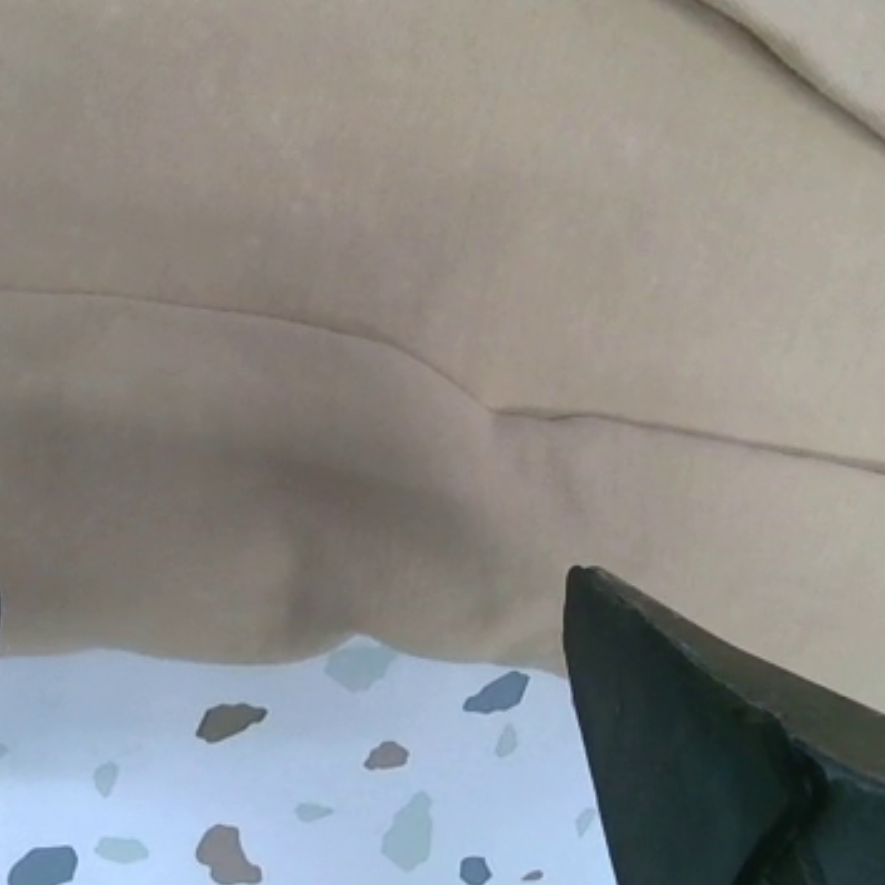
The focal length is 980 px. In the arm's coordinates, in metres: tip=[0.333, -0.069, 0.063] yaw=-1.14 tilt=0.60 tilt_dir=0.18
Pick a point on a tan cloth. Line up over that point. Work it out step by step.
Tan cloth: at (182, 219)
Spot straight below the gripper: (242, 477)
Error right in the picture ≈ -0.011 m
Error up in the picture ≈ 0.051 m
Picture right, in the arm's axes = (cos(yaw), sin(yaw)) = (cos(-1.14), sin(-1.14)) = (0.418, -0.909)
Picture up, in the arm's axes = (-sin(yaw), cos(yaw)) = (0.909, 0.418)
Move = error right × picture right + error up × picture up = -0.011 × (0.418, -0.909) + 0.051 × (0.909, 0.418) = (0.042, 0.031) m
Target = tip + move = (0.333, -0.069) + (0.042, 0.031) = (0.375, -0.038) m
Length of the move = √(0.042² + 0.031²) = 0.052 m
Lined up before moving (within 0.02 m)? 0.052 ≥ 0.02, so no
